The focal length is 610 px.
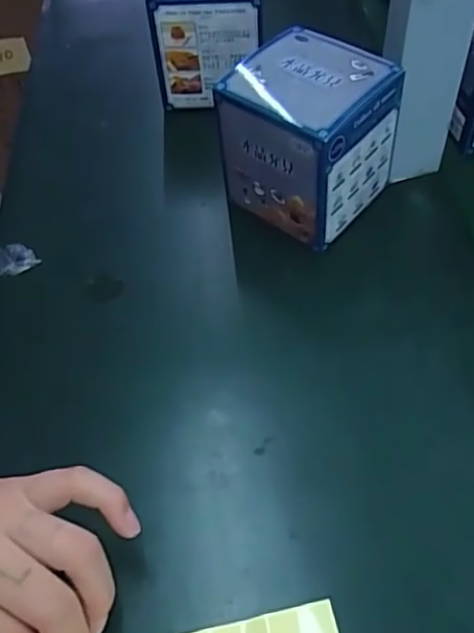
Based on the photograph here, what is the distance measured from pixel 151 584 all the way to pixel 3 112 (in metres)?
1.334

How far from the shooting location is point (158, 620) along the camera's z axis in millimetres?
269

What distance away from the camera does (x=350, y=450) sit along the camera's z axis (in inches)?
12.14

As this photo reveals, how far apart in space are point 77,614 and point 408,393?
18.3 centimetres

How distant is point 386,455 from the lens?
0.303 m

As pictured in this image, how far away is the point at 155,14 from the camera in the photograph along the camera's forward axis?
418mm

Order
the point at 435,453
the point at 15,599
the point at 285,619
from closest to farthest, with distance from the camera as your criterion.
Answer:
the point at 15,599
the point at 285,619
the point at 435,453

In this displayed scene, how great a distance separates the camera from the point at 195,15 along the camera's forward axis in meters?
0.415

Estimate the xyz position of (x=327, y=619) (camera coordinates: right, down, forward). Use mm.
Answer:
(39, 126, 265)

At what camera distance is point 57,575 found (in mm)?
235

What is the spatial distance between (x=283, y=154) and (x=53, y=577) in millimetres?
234

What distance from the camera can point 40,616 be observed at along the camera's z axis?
22.6cm

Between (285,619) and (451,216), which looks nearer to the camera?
(285,619)

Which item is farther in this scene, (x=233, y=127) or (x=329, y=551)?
(x=233, y=127)

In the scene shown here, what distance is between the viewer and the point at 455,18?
0.332m

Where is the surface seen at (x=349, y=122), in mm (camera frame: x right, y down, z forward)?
(61, -105, 320)

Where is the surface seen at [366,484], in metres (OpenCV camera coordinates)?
(0.063, 0.080, 0.298)

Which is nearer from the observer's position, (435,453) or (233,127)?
(435,453)

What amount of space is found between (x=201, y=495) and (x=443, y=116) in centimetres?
27.4

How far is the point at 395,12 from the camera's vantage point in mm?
336

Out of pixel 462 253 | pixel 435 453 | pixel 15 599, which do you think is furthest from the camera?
pixel 462 253

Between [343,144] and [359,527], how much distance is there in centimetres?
19.5

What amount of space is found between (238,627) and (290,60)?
0.291 m
